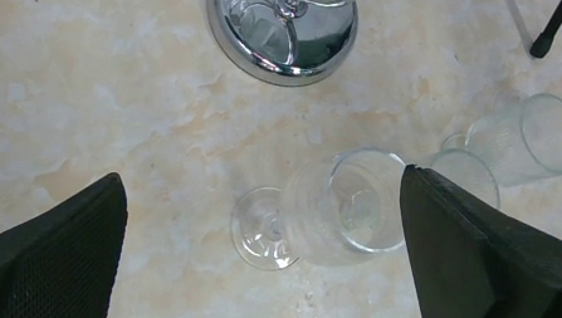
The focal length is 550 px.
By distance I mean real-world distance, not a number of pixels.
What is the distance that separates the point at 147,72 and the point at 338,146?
183 mm

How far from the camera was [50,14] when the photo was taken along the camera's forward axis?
438 millimetres

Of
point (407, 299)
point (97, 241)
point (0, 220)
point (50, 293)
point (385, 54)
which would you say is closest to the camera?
point (50, 293)

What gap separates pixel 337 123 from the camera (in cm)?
50.7

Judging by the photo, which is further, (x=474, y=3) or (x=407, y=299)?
(x=474, y=3)

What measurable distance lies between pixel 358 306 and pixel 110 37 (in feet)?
1.023

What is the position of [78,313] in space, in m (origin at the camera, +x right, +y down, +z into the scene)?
(-0.040, 0.030, 0.109)

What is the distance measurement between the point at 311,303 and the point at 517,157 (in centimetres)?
20.5

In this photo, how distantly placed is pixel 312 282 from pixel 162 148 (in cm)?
16.7

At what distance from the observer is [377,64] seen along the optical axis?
1.760 feet

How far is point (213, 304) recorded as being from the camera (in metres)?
0.436

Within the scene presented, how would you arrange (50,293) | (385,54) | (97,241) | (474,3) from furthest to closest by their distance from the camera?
(474,3) > (385,54) > (97,241) > (50,293)

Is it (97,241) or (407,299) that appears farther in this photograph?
(407,299)

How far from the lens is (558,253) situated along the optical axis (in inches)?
3.63

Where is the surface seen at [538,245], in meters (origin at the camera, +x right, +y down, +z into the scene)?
(0.044, 0.015, 0.096)

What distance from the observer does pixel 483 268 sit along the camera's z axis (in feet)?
0.323

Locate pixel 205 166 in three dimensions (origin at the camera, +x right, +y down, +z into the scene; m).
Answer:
(-0.063, 0.005, 0.456)

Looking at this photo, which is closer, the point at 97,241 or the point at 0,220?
the point at 97,241

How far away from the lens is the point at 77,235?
10.6 centimetres

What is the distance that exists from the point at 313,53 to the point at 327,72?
0.082 ft

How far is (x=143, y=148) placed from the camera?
0.442 meters

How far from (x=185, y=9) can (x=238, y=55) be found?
65 mm

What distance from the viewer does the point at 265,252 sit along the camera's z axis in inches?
18.05
